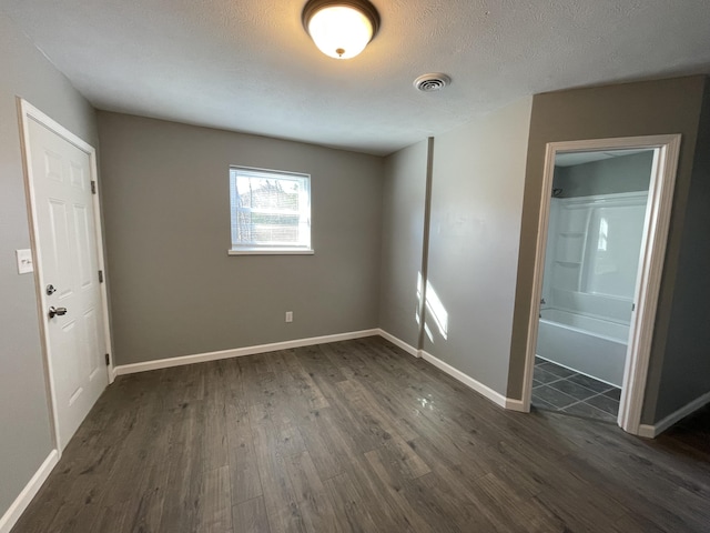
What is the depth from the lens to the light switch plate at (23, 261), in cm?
146.3
